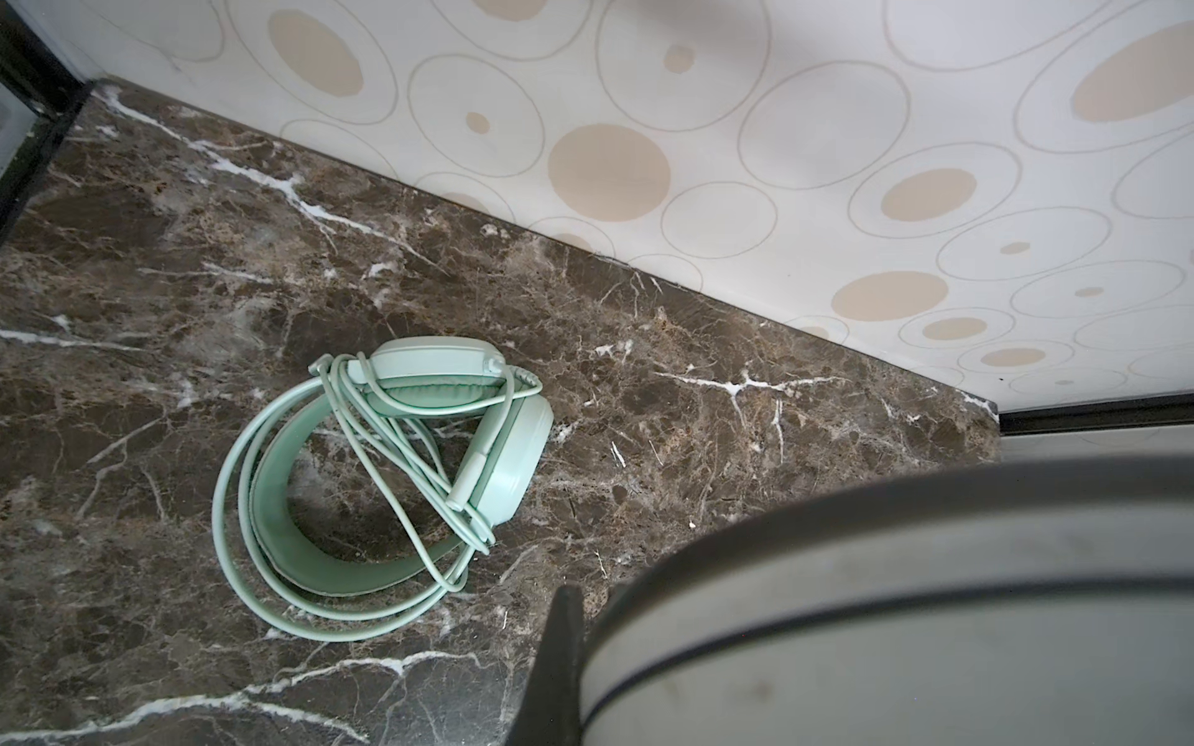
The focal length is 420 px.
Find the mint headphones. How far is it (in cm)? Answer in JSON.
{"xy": [425, 377], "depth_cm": 27.2}
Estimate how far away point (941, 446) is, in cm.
58.4
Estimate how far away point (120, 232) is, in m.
0.310
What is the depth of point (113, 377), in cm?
29.3
